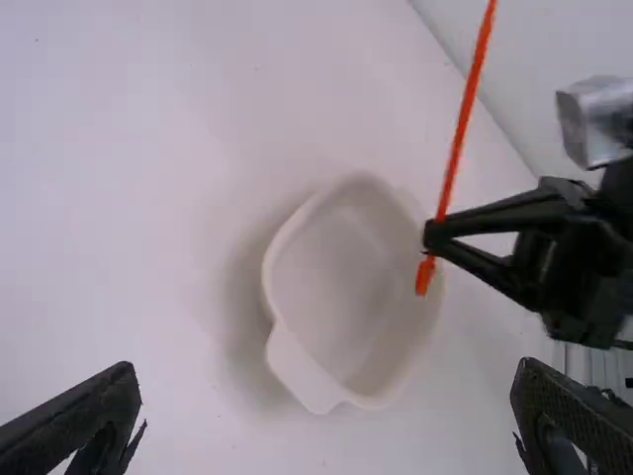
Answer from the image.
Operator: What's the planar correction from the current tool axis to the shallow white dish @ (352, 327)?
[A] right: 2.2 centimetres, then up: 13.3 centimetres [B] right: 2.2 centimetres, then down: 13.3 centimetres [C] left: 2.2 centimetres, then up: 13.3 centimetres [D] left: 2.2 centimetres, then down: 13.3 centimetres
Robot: B
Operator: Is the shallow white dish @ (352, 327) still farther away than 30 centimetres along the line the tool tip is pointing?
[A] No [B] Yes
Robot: A
